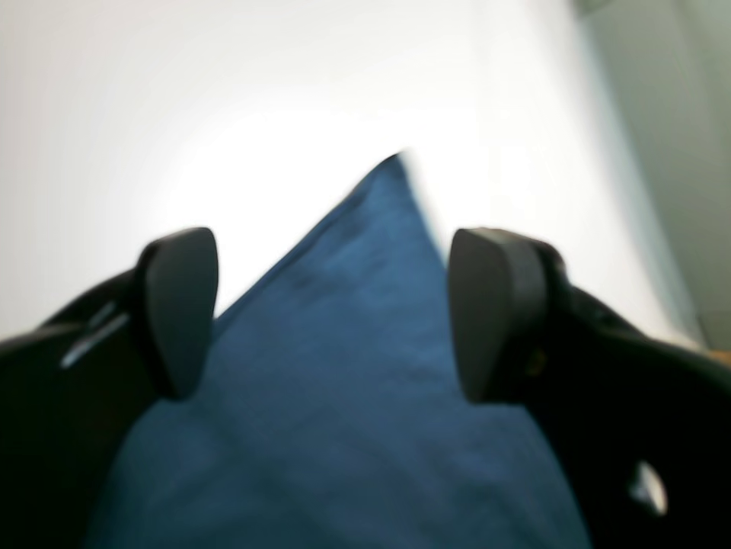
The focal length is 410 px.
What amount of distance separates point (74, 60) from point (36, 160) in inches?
2.20

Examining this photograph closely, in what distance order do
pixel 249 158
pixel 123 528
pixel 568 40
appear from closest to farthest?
1. pixel 123 528
2. pixel 249 158
3. pixel 568 40

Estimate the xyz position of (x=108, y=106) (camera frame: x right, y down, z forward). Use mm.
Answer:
(-130, -85, 200)

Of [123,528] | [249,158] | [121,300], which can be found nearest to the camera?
[121,300]

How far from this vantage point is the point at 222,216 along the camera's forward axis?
0.230 m

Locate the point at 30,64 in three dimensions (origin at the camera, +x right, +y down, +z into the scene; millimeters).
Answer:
(-156, -98, 181)

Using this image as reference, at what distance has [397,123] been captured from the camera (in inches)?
13.26

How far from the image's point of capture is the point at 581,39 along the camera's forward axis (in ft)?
2.108

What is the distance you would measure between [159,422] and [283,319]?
0.279 ft

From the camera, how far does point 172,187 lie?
214 mm

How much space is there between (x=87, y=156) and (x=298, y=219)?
0.118 meters

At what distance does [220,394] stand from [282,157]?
5.84 inches

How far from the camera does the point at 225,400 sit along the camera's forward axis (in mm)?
215

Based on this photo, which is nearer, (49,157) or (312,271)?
(49,157)

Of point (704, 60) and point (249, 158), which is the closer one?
point (249, 158)

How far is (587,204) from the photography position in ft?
1.828

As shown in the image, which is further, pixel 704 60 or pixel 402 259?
pixel 704 60

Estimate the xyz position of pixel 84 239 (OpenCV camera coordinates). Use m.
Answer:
(-0.132, -0.017, 0.185)

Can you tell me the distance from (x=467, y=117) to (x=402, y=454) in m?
0.308

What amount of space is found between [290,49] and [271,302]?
0.571 ft

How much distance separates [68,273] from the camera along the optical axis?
0.587 ft

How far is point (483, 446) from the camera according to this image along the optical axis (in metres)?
0.339

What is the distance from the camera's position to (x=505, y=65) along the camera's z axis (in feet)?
1.568
